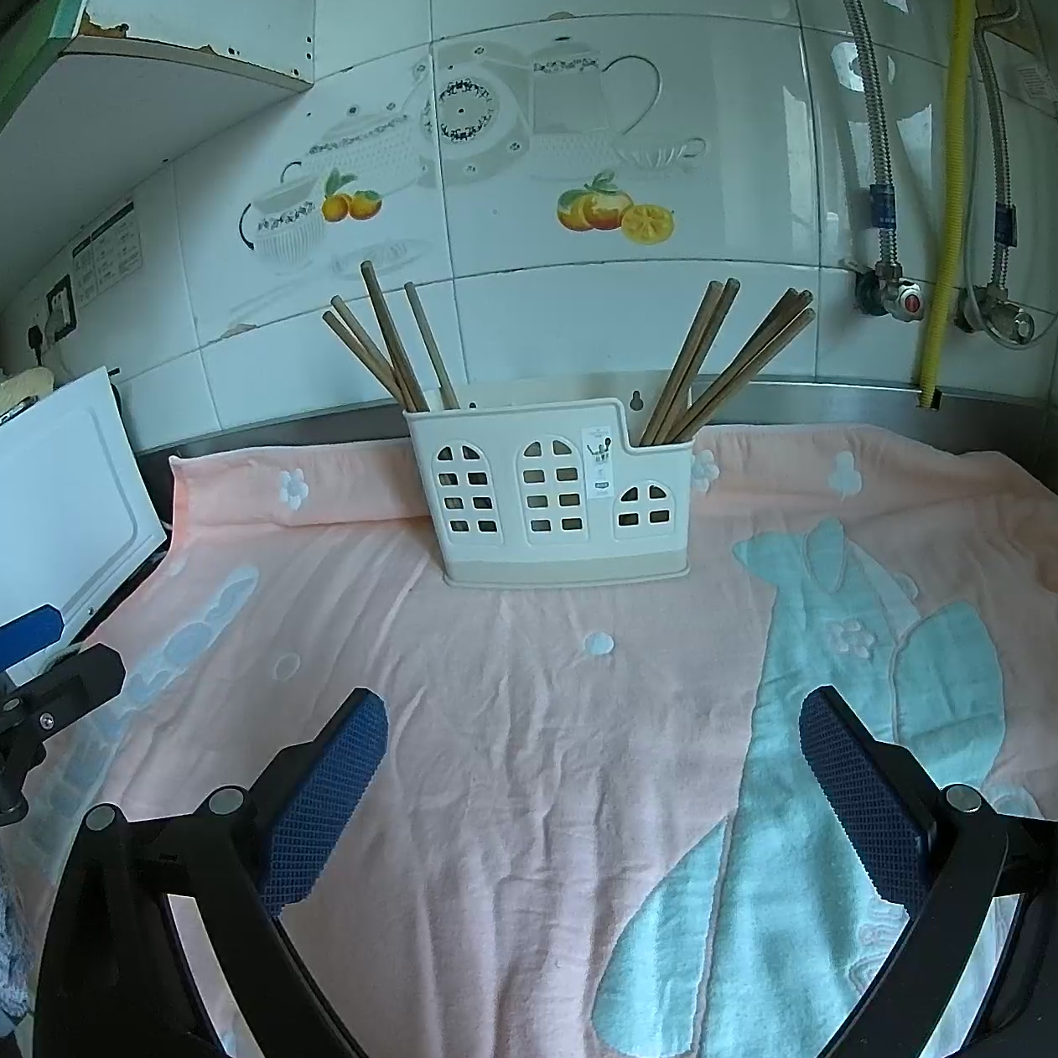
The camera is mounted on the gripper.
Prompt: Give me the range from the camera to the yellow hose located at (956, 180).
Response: Approx. 27.2 cm.

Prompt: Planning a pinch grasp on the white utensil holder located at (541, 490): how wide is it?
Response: Approx. 18.7 cm.

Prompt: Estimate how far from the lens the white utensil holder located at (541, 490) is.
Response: Approx. 34.6 cm.

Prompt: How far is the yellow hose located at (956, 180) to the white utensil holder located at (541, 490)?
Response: Approx. 45.4 cm.

